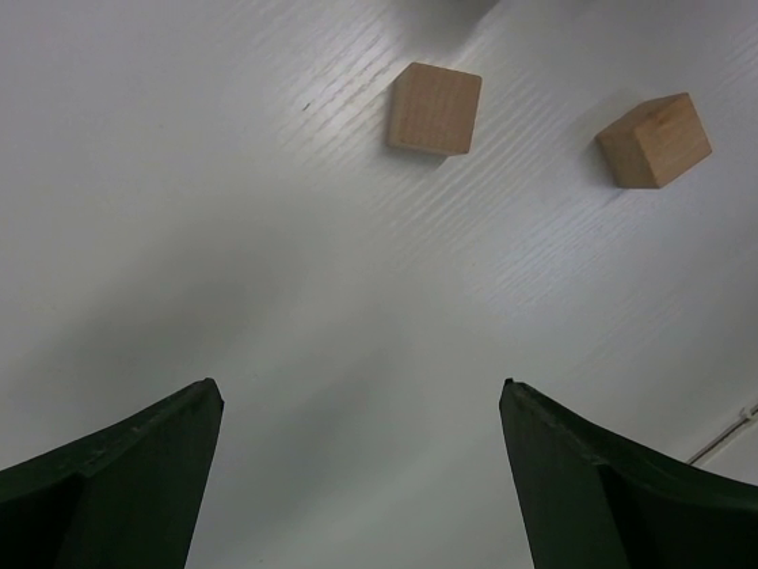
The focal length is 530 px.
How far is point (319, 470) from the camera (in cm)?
27.1
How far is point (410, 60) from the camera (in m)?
0.229
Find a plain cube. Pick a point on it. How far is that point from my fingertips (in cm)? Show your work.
Where the fingertips would meet: at (357, 393), depth ≈ 14.9 cm
Plain cube: at (658, 141), depth ≈ 22.6 cm
Forward = object depth - fingertip depth = 22.6 - 14.9 = 7.7 cm
Right of the fingertips ≈ 12.5 cm
Down from the fingertips ≈ -9.8 cm
Total distance = √(forward² + right² + down²) = √(7.7² + 12.5² + (-9.8)²) = 17.7 cm
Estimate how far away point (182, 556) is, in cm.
12.3
